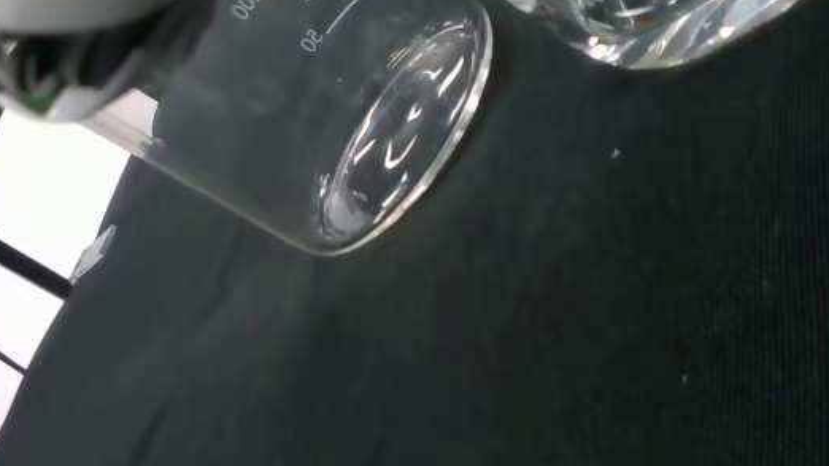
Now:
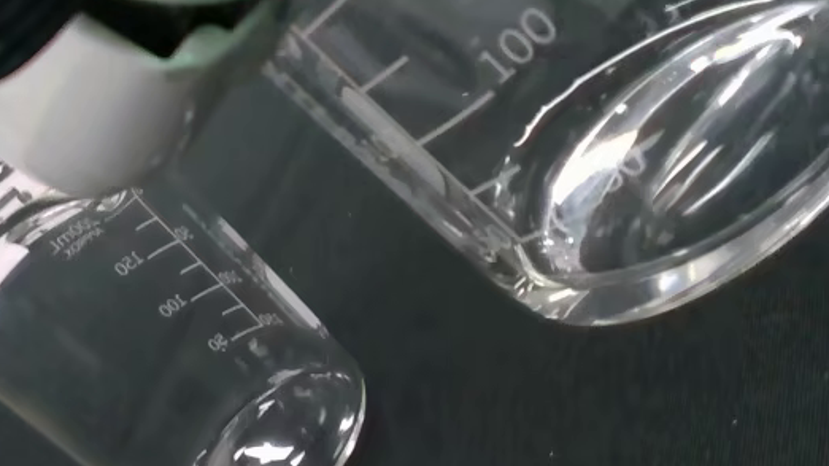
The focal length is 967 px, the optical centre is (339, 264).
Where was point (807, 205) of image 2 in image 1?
out of view
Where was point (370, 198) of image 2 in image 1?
out of view
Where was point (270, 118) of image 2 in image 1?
out of view
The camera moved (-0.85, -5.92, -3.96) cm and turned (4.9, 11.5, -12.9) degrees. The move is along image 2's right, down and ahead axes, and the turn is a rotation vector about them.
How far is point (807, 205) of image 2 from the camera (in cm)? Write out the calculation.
In image 1: out of view, so can't triangulate
Depth by eye ≈ 19.1 cm
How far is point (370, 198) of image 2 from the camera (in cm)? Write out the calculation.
In image 1: out of view, so can't triangulate
Depth by eye ≈ 31.9 cm
